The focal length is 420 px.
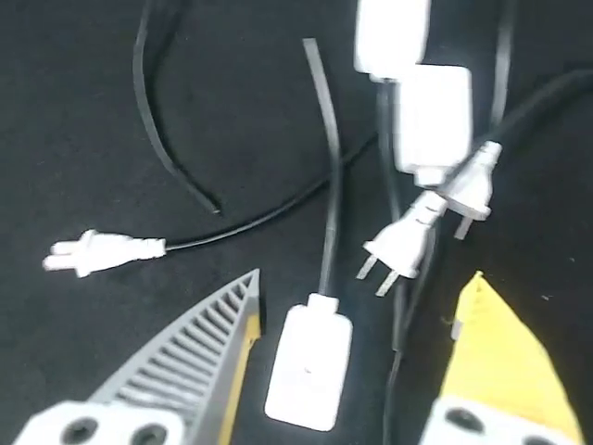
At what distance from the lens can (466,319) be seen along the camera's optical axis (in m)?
0.101

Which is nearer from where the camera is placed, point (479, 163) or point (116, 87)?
point (479, 163)

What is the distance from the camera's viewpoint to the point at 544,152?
8.35 inches

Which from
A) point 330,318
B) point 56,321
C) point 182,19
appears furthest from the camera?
point 182,19

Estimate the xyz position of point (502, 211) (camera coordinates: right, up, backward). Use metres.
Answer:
(0.107, 0.003, -0.209)

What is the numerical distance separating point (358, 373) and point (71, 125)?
0.197 m

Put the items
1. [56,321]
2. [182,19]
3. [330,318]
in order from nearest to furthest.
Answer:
[330,318], [56,321], [182,19]

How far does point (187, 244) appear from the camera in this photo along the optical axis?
0.702 feet

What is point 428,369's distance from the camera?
0.202 metres

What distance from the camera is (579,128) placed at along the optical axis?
0.697 feet

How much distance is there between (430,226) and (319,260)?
0.056m

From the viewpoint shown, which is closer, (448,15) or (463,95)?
(463,95)

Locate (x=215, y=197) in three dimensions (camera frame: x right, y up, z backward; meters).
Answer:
(-0.037, 0.010, -0.218)

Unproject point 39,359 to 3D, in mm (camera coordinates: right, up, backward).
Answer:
(-124, -71, -212)

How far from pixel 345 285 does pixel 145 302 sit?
0.329 feet

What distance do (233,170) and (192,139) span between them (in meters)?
0.028

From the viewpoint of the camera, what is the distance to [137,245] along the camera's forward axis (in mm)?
213

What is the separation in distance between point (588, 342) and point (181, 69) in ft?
0.808

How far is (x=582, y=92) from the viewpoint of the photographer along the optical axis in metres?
0.215

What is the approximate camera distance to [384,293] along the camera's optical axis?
0.675ft

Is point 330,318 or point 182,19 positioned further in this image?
point 182,19

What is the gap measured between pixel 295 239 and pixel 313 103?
0.072 meters

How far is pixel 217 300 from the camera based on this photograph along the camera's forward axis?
11.2cm
